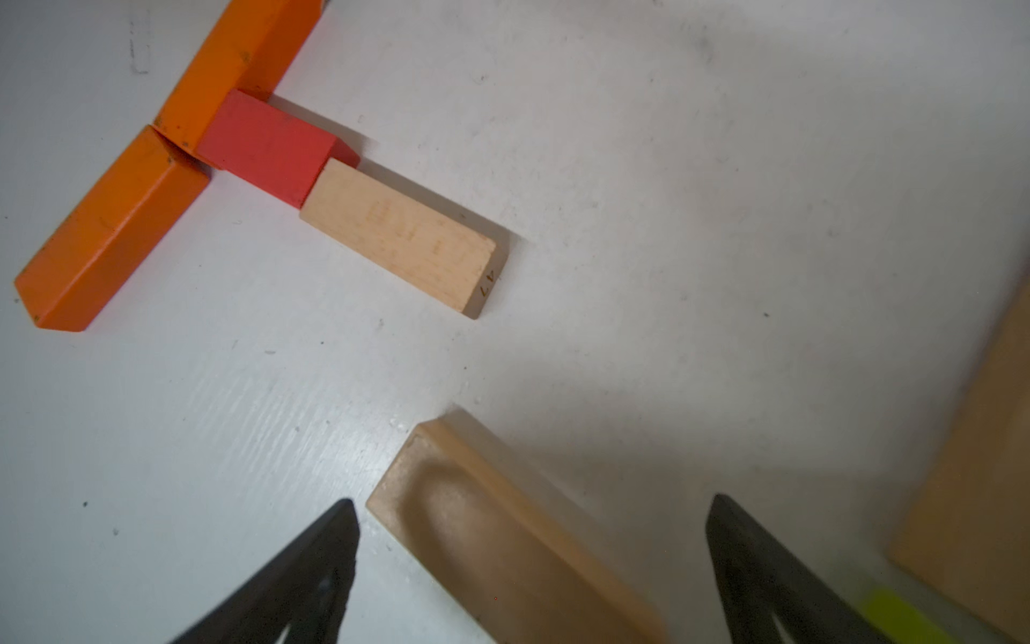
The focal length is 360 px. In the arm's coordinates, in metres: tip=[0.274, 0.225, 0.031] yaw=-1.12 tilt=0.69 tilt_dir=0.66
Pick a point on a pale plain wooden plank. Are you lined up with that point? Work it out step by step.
Pale plain wooden plank: at (491, 535)
Where the gripper would land, going straight down: (530, 510)
Gap right in the picture ≈ -0.012 m
Gap up in the picture ≈ -0.006 m
Picture right, in the arm's axes = (cos(yaw), sin(yaw)) = (cos(-1.12), sin(-1.12)) = (0.436, -0.900)
Picture up, in the arm's axes = (-sin(yaw), cos(yaw)) = (0.900, 0.436)
Move = gap right × picture right + gap up × picture up = -0.012 × (0.436, -0.900) + (-0.006) × (0.900, 0.436) = (-0.011, 0.008) m
Goal = tip + move = (0.274, 0.225) + (-0.011, 0.008) = (0.263, 0.233) m
Length of the move = √((-0.011)² + 0.008²) = 0.014 m
Lined up (within 0.02 m)? 0.014 < 0.02, so yes
